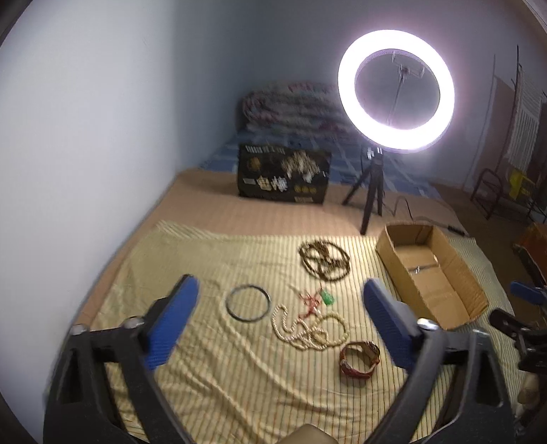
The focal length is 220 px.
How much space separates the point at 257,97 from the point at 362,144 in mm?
670

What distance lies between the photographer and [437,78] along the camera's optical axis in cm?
26.9

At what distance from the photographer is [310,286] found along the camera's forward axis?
372 millimetres

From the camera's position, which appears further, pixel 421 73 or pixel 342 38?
pixel 342 38

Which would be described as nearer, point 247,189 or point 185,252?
point 185,252

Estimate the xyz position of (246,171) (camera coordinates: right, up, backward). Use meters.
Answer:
(-0.068, 0.128, -0.548)

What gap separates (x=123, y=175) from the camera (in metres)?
0.397

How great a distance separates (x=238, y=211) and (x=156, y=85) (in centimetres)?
40.1

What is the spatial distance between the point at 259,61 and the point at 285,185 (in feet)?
3.843

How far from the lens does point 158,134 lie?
1.628ft

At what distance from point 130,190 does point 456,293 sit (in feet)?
2.540

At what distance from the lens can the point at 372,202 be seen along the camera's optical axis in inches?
19.04

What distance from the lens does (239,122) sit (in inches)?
46.08

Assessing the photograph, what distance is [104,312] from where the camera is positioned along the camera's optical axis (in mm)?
273

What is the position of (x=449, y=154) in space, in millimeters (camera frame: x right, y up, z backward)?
(1664, 634, -1504)

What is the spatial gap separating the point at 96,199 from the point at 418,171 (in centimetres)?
129.5

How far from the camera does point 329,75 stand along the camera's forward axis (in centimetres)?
120.7

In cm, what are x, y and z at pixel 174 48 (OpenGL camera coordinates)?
(-28.2, 48.6, -42.2)

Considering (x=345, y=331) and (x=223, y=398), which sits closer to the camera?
(x=223, y=398)

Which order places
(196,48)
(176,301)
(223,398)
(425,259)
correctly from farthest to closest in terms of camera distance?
(196,48) > (425,259) > (223,398) > (176,301)

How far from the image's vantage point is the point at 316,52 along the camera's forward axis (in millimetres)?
1116

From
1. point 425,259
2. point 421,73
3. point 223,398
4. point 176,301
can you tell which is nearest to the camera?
point 176,301

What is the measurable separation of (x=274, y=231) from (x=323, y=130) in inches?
35.55
